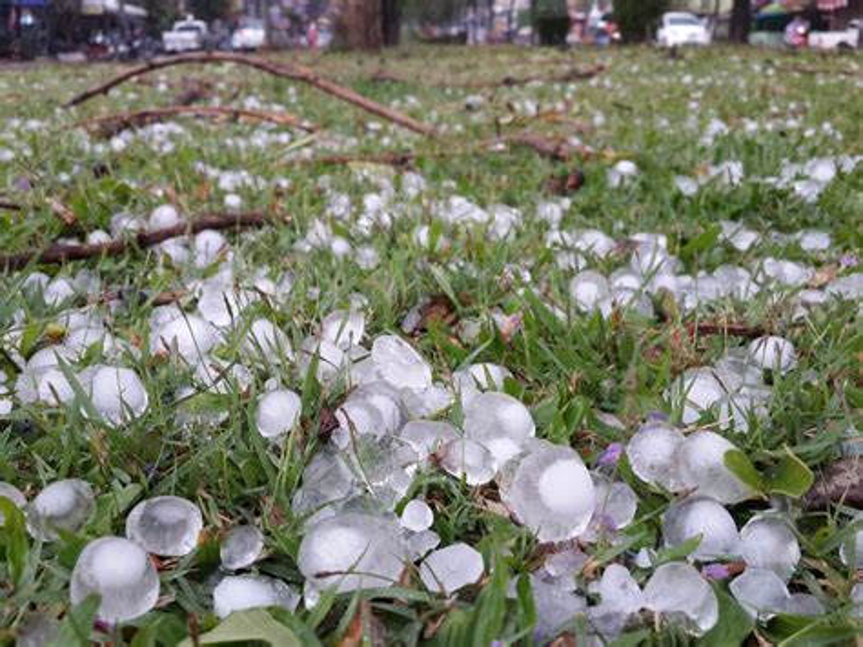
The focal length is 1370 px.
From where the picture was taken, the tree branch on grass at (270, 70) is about 4.5 ft away.
